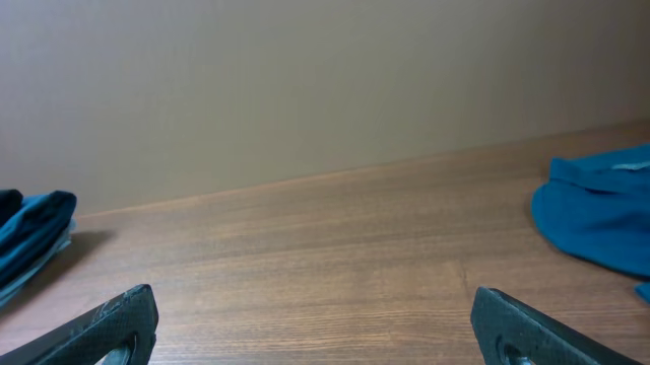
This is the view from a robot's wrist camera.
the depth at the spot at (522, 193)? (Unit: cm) The spot at (522, 193) lies at roughly 43.9 cm from the camera.
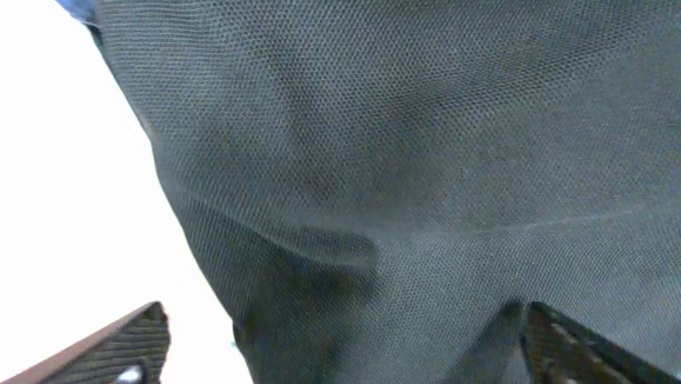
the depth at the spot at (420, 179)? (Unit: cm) The spot at (420, 179) lies at roughly 9.2 cm from the camera.
